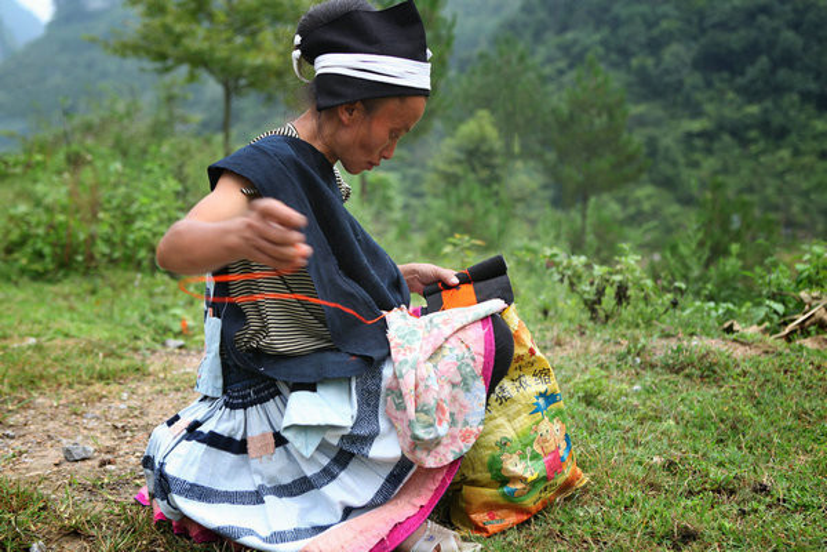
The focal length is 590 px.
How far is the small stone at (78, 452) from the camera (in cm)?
210.2
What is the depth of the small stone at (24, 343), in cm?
340.0
